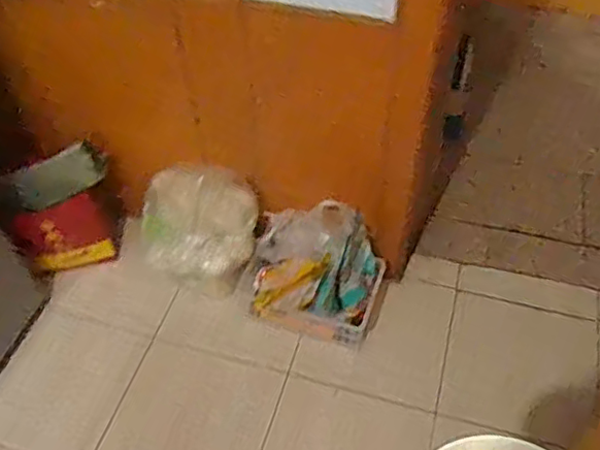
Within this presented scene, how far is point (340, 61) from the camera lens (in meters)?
1.505

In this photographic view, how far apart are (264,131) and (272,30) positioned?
1.000 ft

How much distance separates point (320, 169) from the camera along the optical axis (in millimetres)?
1732

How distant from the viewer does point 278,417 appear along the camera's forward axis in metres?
1.527

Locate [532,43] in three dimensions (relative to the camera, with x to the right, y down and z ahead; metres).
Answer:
(0.806, -0.627, 2.121)

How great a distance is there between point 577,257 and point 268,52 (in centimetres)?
102.7

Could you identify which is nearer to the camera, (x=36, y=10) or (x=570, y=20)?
(x=36, y=10)

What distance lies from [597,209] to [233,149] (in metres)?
1.095

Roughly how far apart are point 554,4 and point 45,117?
5.868ft

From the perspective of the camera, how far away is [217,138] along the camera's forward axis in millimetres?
1723

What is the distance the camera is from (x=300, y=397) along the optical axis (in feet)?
5.051

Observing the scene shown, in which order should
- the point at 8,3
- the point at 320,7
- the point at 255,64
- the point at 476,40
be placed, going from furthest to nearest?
the point at 476,40, the point at 255,64, the point at 8,3, the point at 320,7

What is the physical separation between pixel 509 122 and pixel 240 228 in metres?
1.034

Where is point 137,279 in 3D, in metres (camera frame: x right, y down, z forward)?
(-0.459, 0.153, 1.729)

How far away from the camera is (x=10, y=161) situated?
1.562 m

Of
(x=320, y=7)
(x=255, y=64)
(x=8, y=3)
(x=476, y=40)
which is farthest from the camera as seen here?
(x=476, y=40)

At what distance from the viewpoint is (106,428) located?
150.9 centimetres

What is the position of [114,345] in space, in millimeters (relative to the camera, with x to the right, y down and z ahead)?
(-498, 323, 1646)

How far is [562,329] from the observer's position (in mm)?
1624

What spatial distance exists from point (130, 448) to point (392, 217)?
877mm

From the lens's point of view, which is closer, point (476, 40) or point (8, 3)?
point (8, 3)

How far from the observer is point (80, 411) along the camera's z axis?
155.3 cm

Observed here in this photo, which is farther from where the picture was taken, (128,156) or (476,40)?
(476,40)
